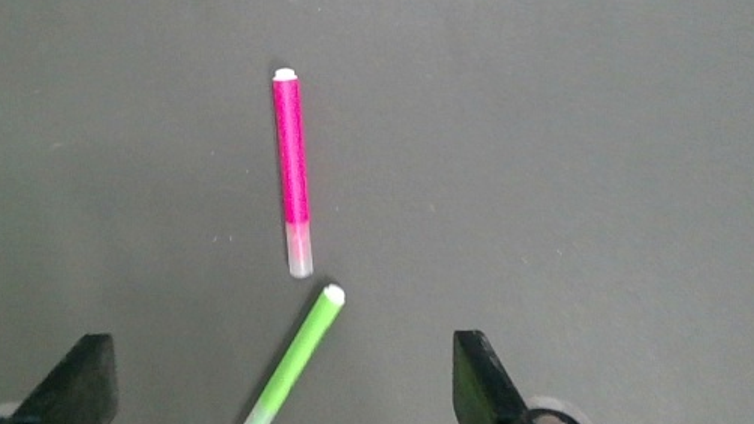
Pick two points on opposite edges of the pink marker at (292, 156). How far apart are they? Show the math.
True size ≈ 13.6 cm
Edges: (284, 68), (303, 277)
Apparent size = sqrt((303 - 284)^2 + (277 - 68)^2) = 210 px
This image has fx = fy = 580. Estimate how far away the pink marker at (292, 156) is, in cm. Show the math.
Depth = focal length * true size / apparent size = 580 * 13.6 / 210 = 37.6 cm
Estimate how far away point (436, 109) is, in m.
0.364
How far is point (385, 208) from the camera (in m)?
0.376
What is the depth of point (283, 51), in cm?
36.6
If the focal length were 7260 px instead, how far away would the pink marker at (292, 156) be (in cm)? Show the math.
Depth = focal length * true size / apparent size = 7260 * 13.6 / 210 = 470.2 cm
